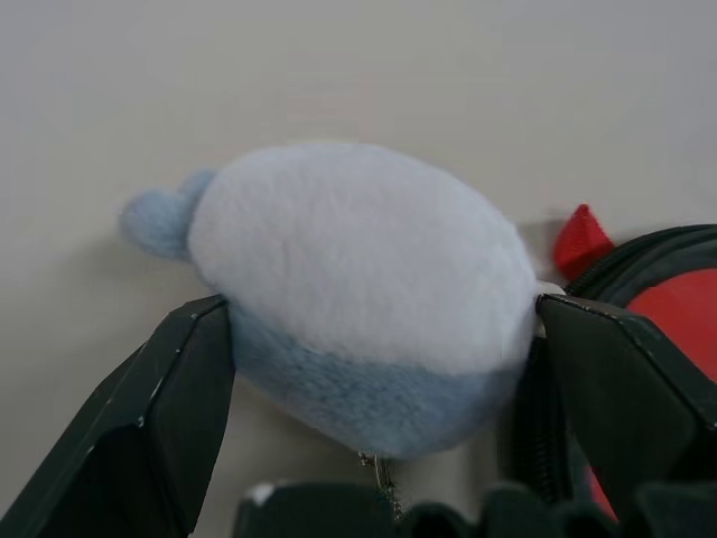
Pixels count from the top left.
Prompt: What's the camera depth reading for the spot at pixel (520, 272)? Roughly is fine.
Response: about 9 centimetres

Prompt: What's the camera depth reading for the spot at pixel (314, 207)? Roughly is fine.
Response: about 9 centimetres

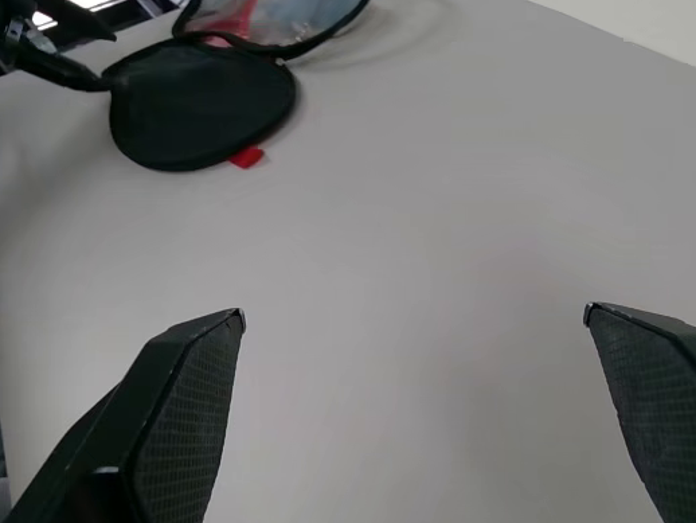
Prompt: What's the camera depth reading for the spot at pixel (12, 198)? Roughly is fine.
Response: about 42 centimetres

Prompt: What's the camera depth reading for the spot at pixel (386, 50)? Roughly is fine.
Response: about 47 centimetres

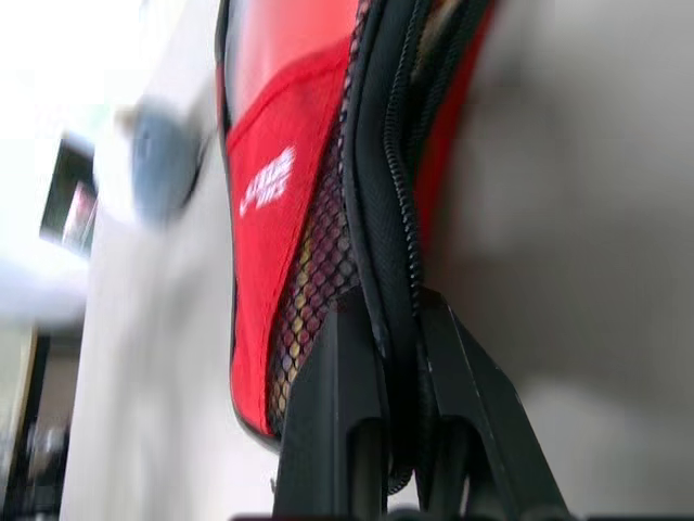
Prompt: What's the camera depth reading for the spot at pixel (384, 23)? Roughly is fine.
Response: about 9 centimetres

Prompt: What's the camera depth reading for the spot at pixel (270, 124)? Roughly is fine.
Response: about 14 centimetres

